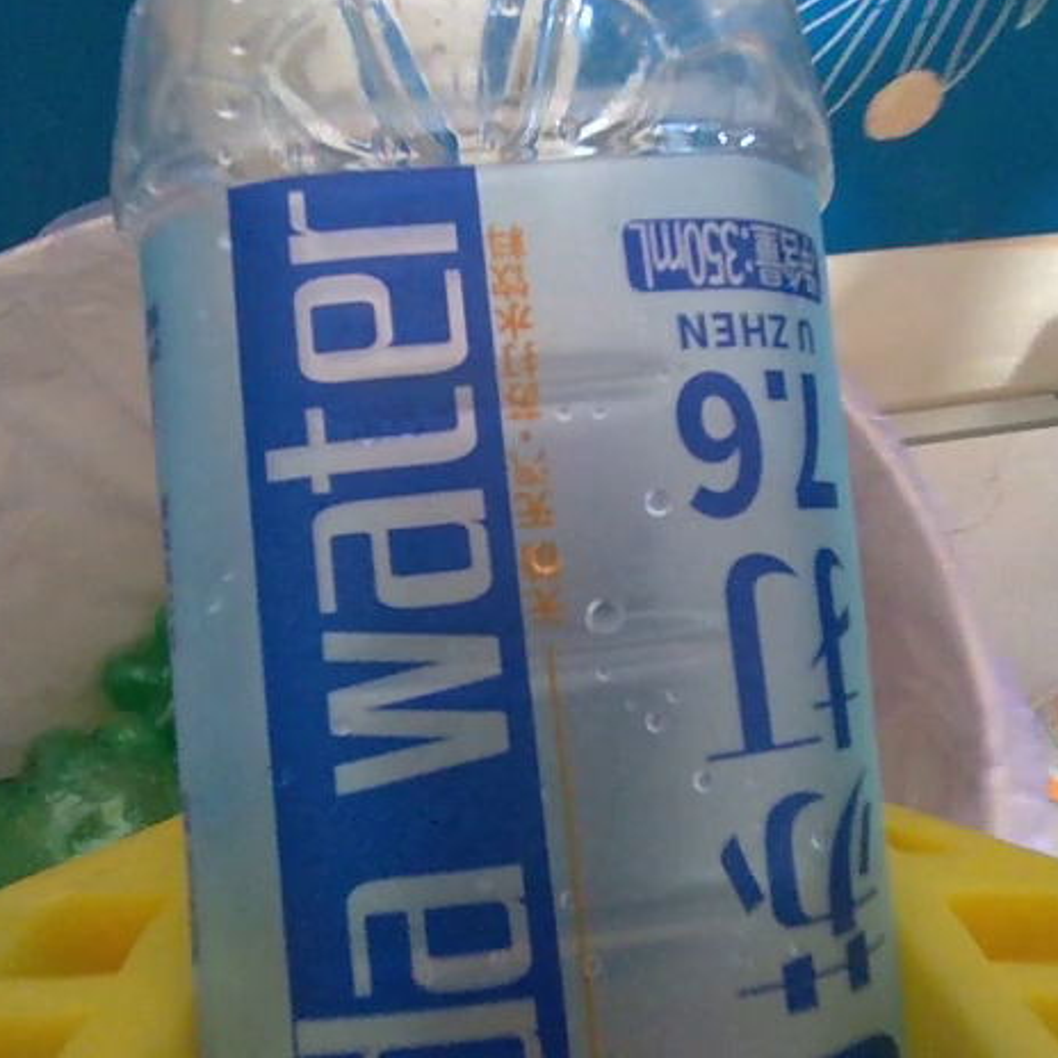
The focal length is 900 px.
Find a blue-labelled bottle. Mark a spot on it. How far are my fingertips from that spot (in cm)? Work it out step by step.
Where the fingertips would meet: pixel (572, 843), depth ≈ 9.4 cm
Blue-labelled bottle: pixel (527, 744), depth ≈ 5.3 cm
Forward = object depth - fingertip depth = 5.3 - 9.4 = -4.1 cm
Right of the fingertips ≈ -0.3 cm
Down from the fingertips ≈ -2.1 cm
Straight-line distance = √(forward² + right² + down²) = √((-4.1)² + (-0.3)² + (-2.1)²) = 4.6 cm
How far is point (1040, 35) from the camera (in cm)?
39.4
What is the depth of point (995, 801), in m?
0.154
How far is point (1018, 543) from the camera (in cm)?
54.1
